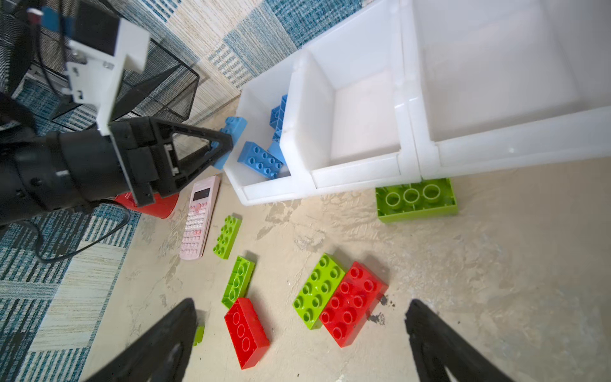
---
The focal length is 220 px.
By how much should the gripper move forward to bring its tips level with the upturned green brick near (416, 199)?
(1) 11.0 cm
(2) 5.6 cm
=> 1
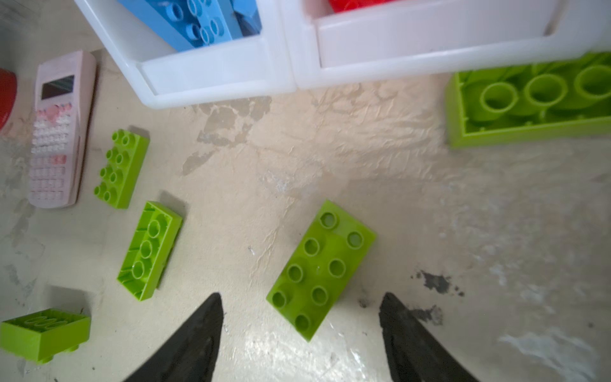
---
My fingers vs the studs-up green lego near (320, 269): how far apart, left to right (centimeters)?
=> right: 1.1 cm
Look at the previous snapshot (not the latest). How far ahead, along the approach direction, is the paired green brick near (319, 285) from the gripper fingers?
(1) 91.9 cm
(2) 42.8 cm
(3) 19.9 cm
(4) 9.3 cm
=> 4
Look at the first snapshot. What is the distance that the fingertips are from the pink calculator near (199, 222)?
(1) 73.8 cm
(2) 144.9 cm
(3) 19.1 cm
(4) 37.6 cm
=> 4
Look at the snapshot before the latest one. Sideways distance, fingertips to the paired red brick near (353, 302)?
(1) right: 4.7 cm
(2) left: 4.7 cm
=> 1
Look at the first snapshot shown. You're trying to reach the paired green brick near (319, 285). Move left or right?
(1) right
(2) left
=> 1
